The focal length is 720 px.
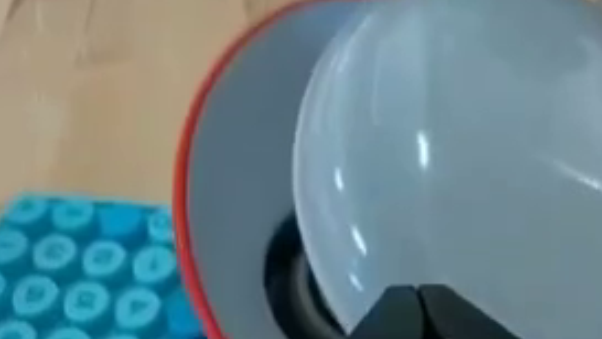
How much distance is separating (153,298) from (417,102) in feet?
0.536

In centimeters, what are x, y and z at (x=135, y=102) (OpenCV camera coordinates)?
(-8.4, -3.4, 37.6)

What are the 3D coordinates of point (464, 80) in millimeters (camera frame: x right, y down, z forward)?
(29, -16, 126)

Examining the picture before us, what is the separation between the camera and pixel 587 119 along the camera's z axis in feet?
0.406

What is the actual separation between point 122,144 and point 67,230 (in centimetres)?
7.9

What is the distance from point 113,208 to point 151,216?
16 mm

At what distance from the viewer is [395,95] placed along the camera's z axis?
12.6 cm

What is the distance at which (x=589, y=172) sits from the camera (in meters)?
0.121

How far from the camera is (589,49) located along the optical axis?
129 millimetres

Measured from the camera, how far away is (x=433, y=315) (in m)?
0.091

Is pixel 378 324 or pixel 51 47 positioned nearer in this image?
pixel 378 324

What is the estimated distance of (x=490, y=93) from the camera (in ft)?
0.411

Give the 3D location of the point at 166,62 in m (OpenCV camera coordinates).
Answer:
(-0.072, -0.058, 0.399)

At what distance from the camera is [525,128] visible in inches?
4.84

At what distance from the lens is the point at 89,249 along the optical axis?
27.6 cm

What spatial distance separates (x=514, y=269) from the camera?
117 mm

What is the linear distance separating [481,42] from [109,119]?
0.884ft

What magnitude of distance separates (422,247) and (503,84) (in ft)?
0.110
